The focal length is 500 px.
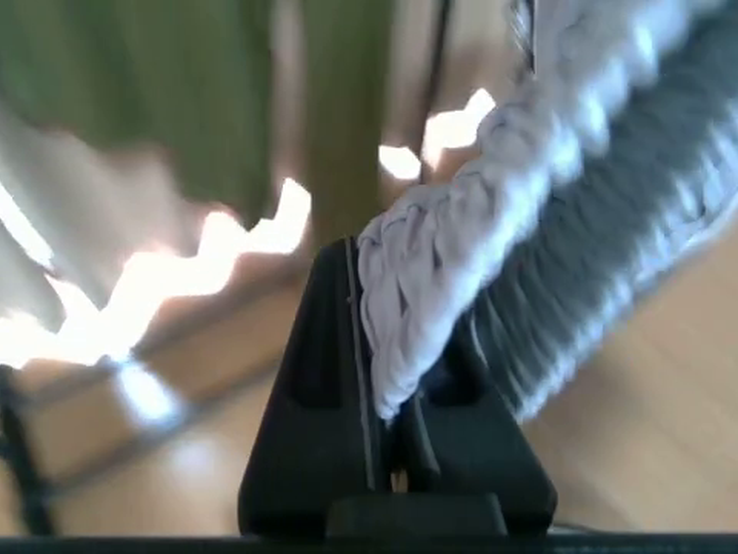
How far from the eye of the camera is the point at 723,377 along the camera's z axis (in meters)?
0.927

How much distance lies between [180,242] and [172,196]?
0.114 m

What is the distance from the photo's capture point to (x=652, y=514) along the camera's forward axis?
78.3cm

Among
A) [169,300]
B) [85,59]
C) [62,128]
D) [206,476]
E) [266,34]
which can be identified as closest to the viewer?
[266,34]

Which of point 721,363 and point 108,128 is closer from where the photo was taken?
point 108,128

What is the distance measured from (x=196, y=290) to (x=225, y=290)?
0.185ft

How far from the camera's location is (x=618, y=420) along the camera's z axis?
2.836 ft

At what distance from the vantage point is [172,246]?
2.998 feet

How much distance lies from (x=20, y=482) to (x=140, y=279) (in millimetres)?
379

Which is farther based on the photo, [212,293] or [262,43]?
[212,293]

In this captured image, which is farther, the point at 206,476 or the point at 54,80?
the point at 206,476

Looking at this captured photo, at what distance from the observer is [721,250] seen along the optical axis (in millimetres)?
1094

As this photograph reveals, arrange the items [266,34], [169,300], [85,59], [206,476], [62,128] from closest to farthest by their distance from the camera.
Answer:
[266,34] → [85,59] → [62,128] → [206,476] → [169,300]

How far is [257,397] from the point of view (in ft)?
2.746

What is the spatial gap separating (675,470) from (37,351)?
3.541 ft

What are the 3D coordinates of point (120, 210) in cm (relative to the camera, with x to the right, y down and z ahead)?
(-40.7, -11.0, 79.3)

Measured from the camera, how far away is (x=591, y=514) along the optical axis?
773 millimetres

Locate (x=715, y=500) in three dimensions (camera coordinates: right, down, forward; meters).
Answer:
(0.522, 0.339, 0.803)

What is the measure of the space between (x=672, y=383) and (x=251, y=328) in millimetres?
745

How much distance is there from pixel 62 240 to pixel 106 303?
0.171 meters

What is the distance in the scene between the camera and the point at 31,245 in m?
0.701

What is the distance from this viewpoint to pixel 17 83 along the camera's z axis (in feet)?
1.790

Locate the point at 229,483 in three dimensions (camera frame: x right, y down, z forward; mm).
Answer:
(-213, 316, 755)
